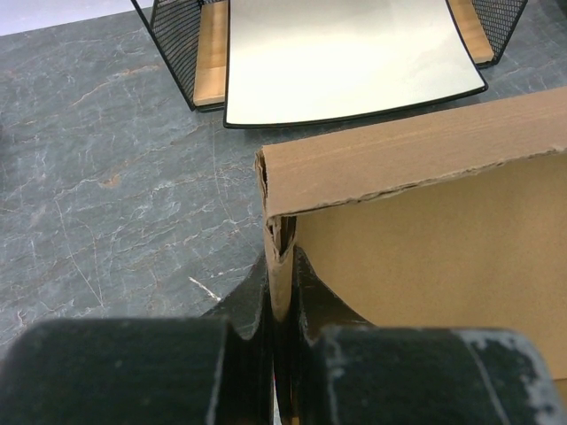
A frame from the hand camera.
farther of point (539, 211) and point (13, 104) ... point (13, 104)
depth order point (517, 54) vs point (42, 357) - farther ... point (517, 54)
lens-to-point (146, 298) distance (mm) ... 278
point (369, 194) camera depth (mm) ... 89
